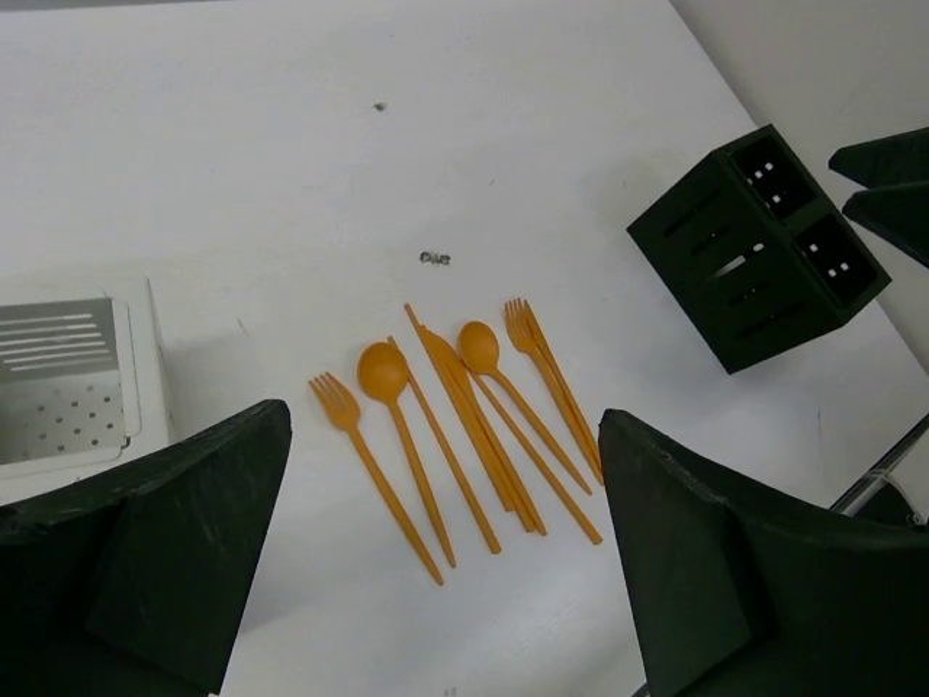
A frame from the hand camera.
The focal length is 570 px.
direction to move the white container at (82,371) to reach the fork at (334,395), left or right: right
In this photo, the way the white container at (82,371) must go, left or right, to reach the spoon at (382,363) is right.
